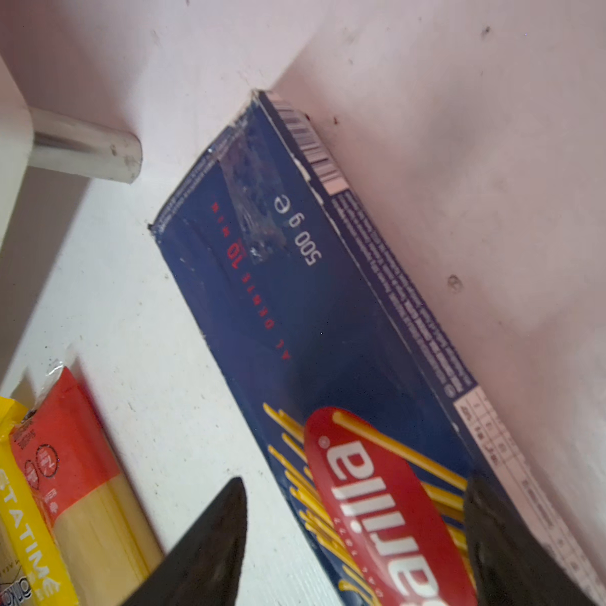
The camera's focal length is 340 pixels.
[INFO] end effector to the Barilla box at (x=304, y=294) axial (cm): 3.5
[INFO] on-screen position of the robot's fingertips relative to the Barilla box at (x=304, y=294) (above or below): below
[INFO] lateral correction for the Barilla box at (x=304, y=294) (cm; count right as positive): -1.7
